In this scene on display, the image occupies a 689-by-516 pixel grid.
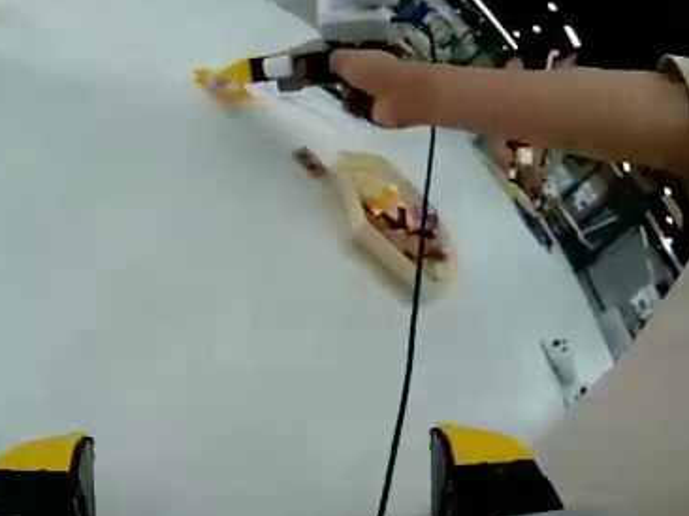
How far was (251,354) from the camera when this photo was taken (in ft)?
0.840

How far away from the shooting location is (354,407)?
0.967 ft

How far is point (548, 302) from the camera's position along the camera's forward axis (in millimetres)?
983

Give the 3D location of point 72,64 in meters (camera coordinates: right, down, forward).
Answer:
(-0.251, -0.190, 0.285)

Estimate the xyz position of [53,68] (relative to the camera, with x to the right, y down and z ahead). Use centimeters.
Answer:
(-25.8, -17.9, 26.5)

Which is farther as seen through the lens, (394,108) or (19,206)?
(394,108)

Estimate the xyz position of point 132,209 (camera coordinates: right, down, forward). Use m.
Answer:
(-0.148, -0.034, 0.251)

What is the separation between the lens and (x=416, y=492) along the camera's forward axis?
28.7 centimetres

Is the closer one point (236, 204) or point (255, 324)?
point (255, 324)

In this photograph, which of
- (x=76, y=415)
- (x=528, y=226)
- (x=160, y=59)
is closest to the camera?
(x=76, y=415)

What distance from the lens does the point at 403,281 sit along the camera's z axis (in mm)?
458

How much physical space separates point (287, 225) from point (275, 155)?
106 mm

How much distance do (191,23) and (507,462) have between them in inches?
25.63

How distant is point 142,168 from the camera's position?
27.9 cm

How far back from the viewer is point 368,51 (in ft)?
1.149

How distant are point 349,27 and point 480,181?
3.079 feet

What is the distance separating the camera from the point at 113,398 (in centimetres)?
17.4

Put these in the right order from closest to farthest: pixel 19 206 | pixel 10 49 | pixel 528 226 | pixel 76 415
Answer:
pixel 76 415, pixel 19 206, pixel 10 49, pixel 528 226

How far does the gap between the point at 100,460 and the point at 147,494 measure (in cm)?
3.0

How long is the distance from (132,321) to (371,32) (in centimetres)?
32.8

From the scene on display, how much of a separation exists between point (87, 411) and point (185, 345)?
0.249 feet

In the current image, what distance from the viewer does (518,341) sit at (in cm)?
63.8

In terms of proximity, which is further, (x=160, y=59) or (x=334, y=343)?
(x=160, y=59)
